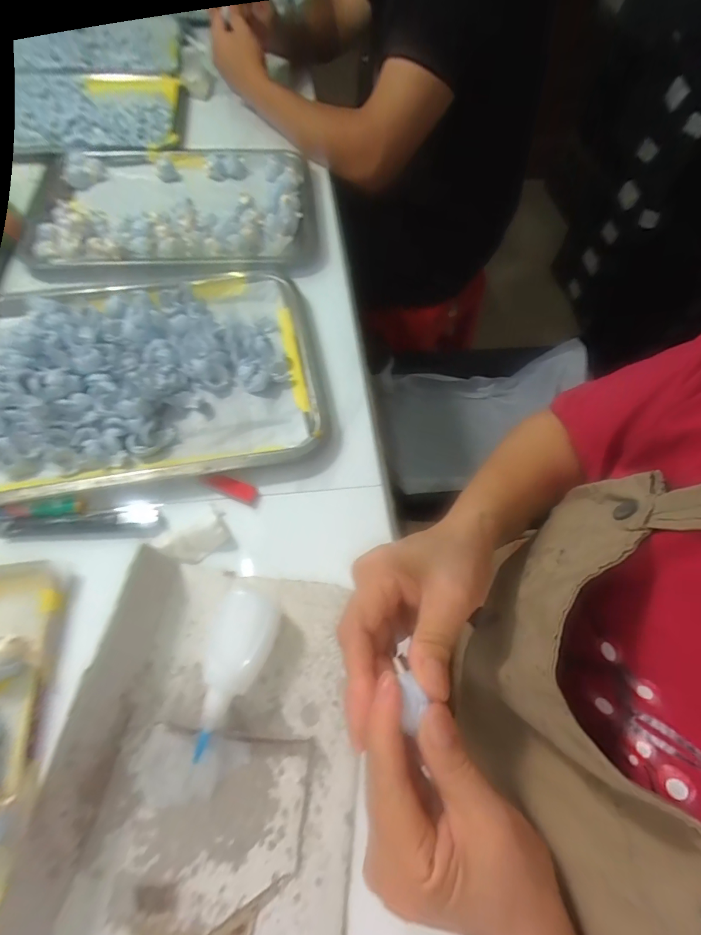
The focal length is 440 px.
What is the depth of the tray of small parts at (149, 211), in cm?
56.6
